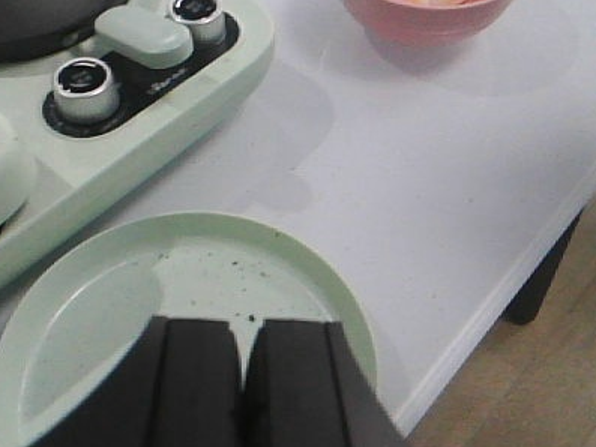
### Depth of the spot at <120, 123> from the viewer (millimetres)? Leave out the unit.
393

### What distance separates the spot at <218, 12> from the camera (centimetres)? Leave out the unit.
42.4

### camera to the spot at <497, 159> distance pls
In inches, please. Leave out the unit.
18.4

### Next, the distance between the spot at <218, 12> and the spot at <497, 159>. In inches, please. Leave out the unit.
7.6

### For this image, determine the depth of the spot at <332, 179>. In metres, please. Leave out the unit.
0.453

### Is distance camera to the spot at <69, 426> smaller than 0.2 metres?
yes

